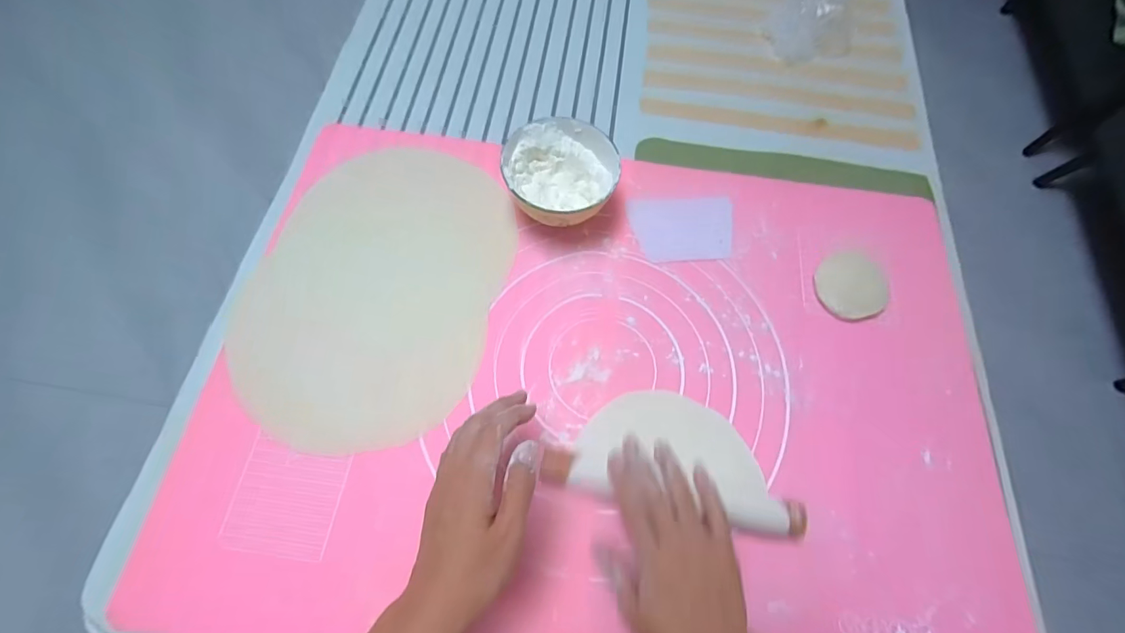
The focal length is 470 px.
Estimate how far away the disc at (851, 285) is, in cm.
48.1
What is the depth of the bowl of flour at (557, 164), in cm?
49.1
